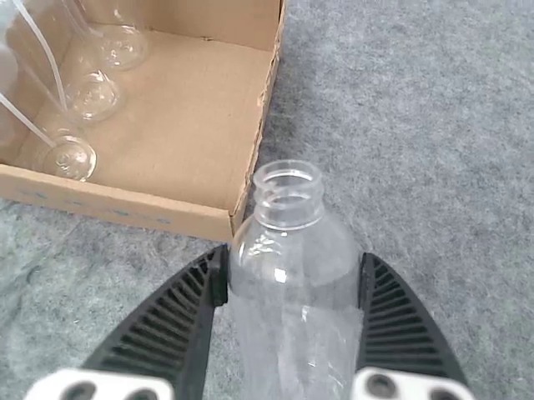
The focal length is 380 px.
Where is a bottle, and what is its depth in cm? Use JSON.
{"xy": [295, 256], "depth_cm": 12.6}
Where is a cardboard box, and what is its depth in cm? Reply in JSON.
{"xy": [177, 150], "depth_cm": 27.2}
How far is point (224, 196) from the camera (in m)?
0.260
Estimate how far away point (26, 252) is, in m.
0.234
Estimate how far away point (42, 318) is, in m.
0.219
